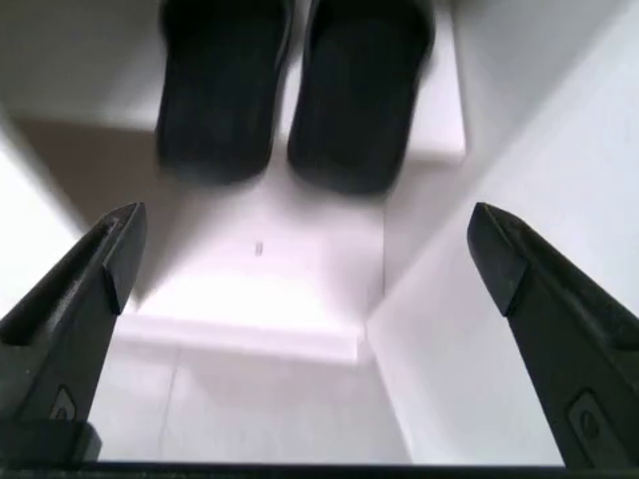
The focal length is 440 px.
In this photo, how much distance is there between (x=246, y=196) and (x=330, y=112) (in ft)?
0.675

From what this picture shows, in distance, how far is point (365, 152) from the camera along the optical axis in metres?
0.226

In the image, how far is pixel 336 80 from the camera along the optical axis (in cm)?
22.6

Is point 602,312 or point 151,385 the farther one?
point 151,385

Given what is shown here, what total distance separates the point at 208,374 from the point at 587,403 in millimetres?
327

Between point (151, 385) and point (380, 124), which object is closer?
point (380, 124)

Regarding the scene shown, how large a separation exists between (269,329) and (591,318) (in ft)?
1.036

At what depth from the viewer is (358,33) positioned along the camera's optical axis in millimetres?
226

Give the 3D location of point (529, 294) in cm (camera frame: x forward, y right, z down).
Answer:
(10.9, 5.0, 1.3)

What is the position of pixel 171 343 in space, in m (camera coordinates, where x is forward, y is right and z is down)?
(0.375, -0.133, 0.093)

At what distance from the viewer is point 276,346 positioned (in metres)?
0.384

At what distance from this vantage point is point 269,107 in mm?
227

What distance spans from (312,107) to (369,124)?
0.031 metres

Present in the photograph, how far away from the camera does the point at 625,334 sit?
90 millimetres

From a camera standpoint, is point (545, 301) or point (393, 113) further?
point (393, 113)

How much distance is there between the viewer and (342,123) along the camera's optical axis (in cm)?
22.6

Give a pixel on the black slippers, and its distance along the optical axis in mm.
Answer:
[353, 100], 227 mm

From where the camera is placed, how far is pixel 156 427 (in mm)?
358
